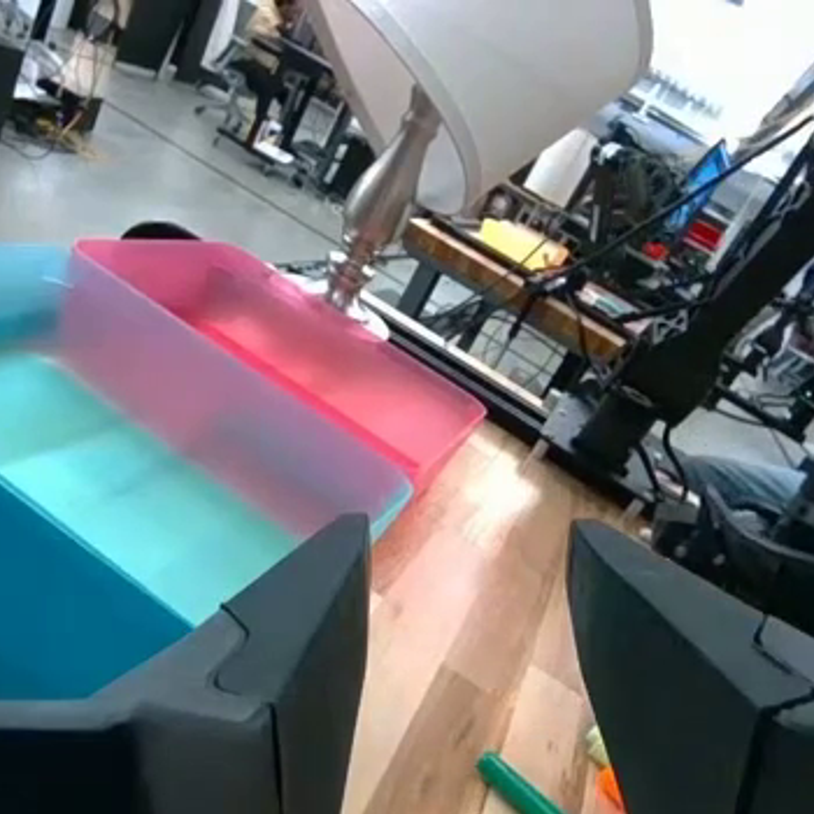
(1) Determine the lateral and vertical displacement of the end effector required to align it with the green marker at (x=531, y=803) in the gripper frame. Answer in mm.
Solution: Shift 40 mm to the right and 206 mm down.
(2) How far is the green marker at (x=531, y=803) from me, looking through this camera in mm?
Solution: 320 mm or so.
